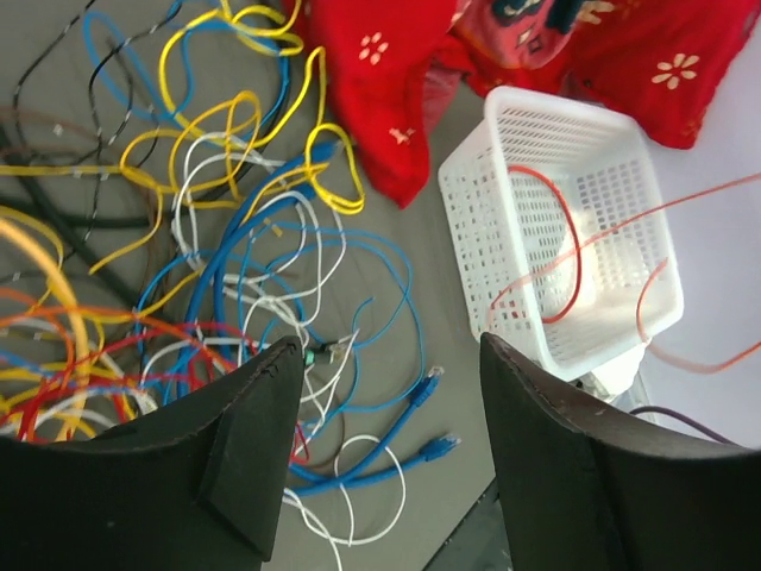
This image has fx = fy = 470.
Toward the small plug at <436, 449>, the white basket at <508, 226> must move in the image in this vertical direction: down.
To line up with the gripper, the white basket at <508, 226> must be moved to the left in this image.
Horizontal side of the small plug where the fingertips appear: left
